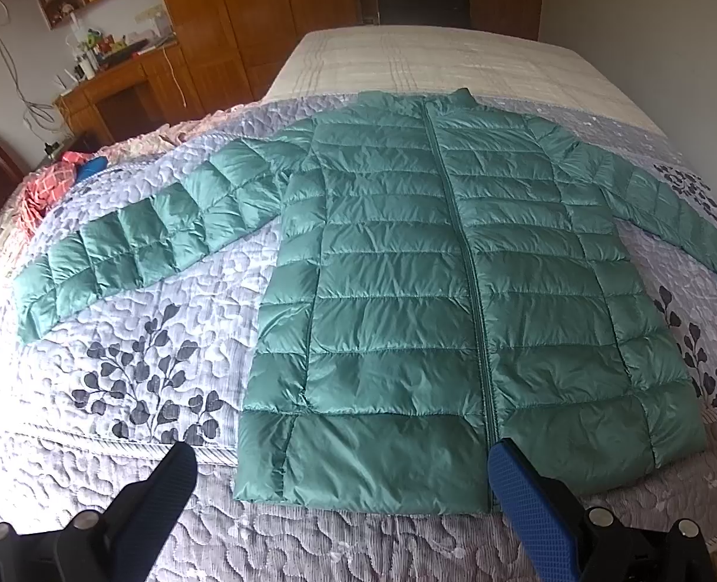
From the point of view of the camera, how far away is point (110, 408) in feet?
0.97

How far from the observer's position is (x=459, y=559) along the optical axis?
0.21 meters

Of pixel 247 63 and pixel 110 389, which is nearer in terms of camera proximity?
pixel 110 389

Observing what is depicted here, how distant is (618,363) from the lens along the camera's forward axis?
273mm

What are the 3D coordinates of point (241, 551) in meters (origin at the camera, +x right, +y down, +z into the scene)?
(-0.094, 0.207, 0.222)

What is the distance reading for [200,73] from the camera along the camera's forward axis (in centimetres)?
198.9

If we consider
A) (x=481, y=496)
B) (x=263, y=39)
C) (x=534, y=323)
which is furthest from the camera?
(x=263, y=39)

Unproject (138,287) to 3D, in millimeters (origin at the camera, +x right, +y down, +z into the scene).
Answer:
(-264, -12, 377)

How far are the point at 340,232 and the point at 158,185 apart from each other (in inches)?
11.85

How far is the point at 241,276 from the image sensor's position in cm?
38.7

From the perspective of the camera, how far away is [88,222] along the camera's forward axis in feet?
1.27

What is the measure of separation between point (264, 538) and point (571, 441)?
0.847ft

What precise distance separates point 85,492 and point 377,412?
0.31 meters

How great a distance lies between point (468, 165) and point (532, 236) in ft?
0.47

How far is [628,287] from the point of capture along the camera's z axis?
1.026ft

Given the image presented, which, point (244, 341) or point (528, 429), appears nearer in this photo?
point (528, 429)

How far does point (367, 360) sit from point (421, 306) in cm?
7.0

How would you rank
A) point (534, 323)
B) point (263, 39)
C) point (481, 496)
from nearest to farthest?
point (481, 496) < point (534, 323) < point (263, 39)

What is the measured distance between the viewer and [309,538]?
0.23 metres

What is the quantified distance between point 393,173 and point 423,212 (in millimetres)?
77

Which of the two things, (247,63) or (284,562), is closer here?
(284,562)

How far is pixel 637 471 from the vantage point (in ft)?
0.67

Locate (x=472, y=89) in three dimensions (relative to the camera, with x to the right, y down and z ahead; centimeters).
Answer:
(24.5, -44.1, 66.1)
